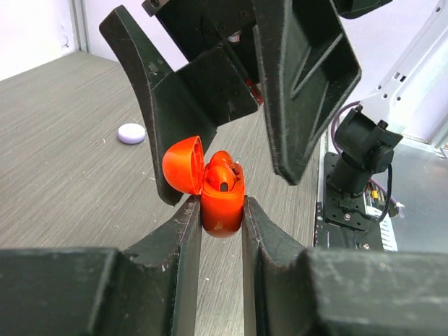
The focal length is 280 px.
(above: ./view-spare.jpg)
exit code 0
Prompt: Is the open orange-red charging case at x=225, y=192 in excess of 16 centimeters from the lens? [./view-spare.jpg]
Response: no

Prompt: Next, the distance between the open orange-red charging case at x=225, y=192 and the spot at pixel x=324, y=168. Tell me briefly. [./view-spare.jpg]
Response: Estimated: 47.2 centimeters.

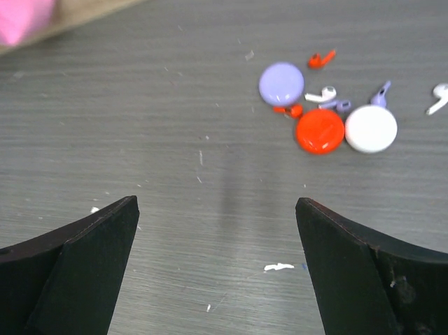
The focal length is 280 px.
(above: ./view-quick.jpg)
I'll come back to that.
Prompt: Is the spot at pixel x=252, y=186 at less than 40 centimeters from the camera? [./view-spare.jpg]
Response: no

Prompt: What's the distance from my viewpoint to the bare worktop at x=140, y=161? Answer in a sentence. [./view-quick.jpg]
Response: The depth is 34.3 centimeters.

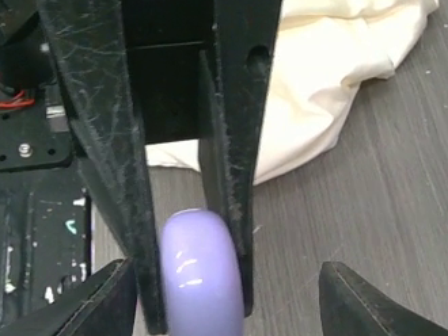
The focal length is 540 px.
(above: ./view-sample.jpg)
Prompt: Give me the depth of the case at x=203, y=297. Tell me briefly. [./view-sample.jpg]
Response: 13.4 centimeters.

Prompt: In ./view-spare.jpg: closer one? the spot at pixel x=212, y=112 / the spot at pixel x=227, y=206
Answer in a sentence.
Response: It's the spot at pixel x=227, y=206.

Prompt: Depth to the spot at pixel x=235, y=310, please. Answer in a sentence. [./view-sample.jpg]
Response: That's 13.7 centimeters.

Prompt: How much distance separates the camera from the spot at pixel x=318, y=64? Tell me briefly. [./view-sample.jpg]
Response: Close to 39.2 centimeters.

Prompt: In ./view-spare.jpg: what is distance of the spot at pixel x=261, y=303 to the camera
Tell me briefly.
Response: Depth: 6.6 centimeters.

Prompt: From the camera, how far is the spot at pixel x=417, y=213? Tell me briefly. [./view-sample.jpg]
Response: Depth: 39.1 centimeters.

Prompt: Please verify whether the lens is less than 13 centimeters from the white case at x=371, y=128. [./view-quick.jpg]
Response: no

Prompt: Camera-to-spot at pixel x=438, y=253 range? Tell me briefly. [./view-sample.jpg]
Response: 37.5 centimeters, roughly.

